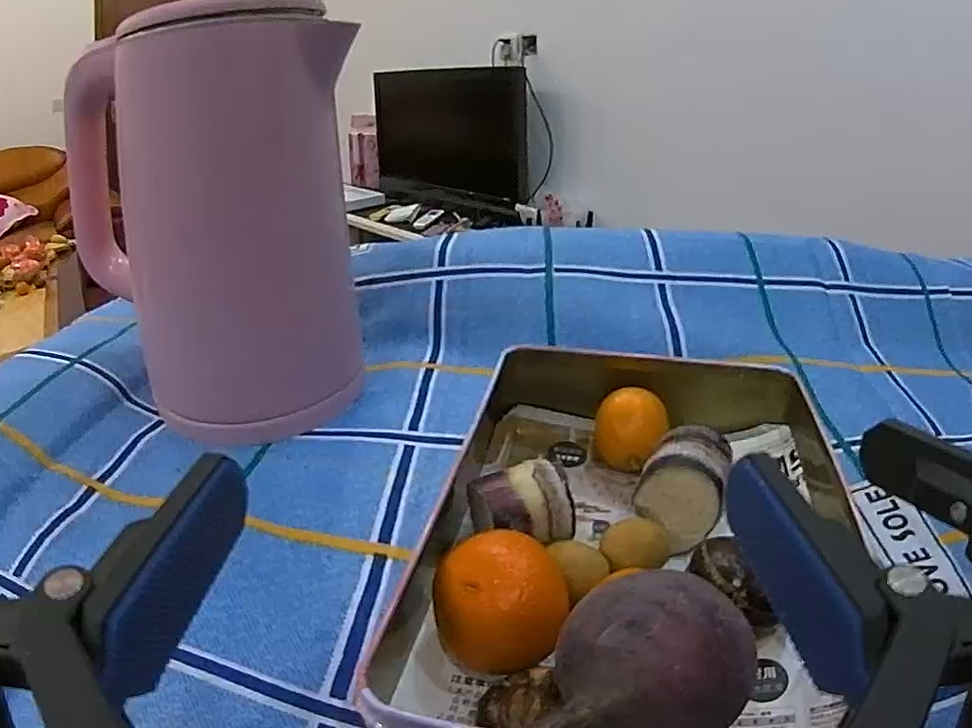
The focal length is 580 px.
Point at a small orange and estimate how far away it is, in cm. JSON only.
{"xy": [630, 428], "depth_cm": 24.9}
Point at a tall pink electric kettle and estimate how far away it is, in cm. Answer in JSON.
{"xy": [236, 214], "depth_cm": 25.2}
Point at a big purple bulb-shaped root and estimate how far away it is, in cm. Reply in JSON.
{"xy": [652, 659], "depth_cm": 10.3}
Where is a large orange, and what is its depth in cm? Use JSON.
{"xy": [501, 602], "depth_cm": 14.3}
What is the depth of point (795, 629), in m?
0.073
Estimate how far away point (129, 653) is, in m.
0.058
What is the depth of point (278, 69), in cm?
24.2
